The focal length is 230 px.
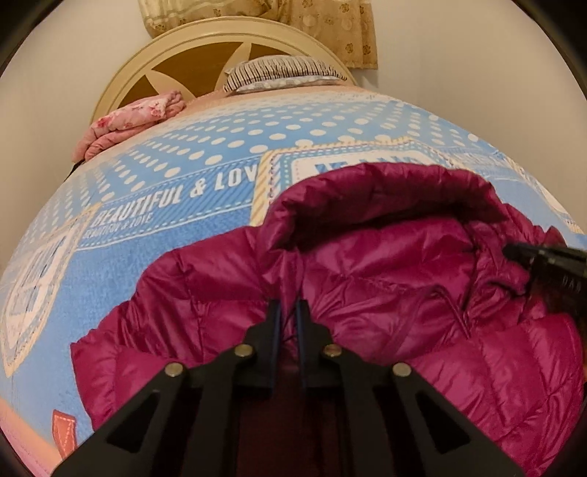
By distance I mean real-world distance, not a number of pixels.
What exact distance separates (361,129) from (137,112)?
0.858m

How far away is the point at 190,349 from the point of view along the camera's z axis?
0.100m

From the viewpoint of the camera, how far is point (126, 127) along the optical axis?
65.0cm

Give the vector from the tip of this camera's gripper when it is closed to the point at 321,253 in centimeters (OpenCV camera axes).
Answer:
(2.4, -3.3, 2.1)

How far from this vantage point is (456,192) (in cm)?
14.7

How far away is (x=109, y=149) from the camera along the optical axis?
2.035 feet

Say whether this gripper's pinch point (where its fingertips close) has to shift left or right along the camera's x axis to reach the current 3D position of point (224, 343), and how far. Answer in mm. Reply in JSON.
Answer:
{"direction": "left", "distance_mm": 31}

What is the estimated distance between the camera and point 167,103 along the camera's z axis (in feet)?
2.373

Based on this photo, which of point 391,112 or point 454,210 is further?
point 391,112

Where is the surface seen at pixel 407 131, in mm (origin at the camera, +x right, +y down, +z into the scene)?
(260, -256, 385)

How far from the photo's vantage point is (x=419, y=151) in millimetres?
302

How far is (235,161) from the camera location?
1.030 ft

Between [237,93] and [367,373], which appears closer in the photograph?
[367,373]

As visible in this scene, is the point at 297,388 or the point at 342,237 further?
the point at 342,237

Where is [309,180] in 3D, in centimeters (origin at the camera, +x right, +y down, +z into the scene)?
(1.4, -4.3, 13.3)

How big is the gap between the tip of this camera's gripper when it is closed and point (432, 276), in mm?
103

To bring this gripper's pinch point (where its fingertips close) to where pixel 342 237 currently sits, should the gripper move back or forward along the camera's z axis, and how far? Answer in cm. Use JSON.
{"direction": "forward", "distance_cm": 2.5}

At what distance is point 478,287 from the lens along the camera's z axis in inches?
4.60

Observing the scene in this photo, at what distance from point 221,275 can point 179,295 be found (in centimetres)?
3.0

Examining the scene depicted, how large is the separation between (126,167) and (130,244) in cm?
32.6

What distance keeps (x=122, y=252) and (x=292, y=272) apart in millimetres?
203

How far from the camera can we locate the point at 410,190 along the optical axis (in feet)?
0.480

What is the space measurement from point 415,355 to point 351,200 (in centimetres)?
10.4

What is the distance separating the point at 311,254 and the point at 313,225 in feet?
0.065

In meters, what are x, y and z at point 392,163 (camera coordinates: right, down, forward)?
(0.078, -0.063, 0.144)

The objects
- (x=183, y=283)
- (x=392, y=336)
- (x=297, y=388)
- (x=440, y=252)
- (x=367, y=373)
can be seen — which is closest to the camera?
(x=367, y=373)

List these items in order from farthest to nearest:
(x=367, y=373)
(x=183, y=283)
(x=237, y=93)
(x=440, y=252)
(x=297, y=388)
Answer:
(x=237, y=93) > (x=440, y=252) > (x=183, y=283) > (x=297, y=388) > (x=367, y=373)
